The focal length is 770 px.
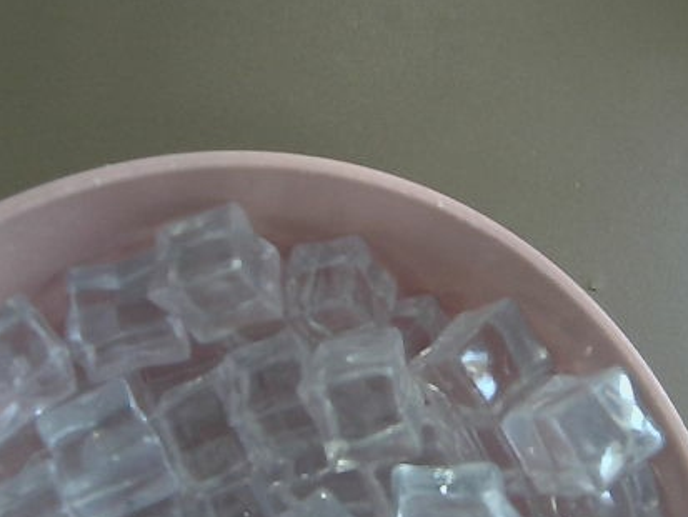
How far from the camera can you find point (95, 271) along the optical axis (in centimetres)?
18.0

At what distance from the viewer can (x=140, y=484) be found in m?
0.179

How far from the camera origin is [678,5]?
299 millimetres

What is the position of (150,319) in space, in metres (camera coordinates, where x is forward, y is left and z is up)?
(0.178, 0.043, -0.014)

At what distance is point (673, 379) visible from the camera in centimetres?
27.0

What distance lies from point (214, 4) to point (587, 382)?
0.182 m

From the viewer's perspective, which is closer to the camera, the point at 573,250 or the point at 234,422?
the point at 234,422

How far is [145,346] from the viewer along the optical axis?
181 mm

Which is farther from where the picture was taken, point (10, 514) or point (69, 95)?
point (69, 95)

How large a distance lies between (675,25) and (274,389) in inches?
8.91

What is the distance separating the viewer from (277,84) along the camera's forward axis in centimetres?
26.5

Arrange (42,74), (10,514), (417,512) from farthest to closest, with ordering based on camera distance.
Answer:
(42,74) → (10,514) → (417,512)

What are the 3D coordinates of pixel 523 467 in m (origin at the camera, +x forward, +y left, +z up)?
(0.172, -0.040, -0.046)

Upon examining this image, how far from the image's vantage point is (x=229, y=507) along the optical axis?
187mm

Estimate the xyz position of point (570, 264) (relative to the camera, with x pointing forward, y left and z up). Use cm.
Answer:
(27.2, -8.1, -0.2)

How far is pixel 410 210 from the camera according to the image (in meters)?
0.165

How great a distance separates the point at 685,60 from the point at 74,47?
22.9 cm

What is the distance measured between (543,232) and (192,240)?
145 mm

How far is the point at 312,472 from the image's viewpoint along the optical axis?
7.14 inches

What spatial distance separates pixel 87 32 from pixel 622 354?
198mm

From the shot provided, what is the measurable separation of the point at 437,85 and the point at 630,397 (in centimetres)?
14.9

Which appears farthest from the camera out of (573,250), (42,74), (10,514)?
(573,250)

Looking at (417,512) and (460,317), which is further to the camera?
(460,317)
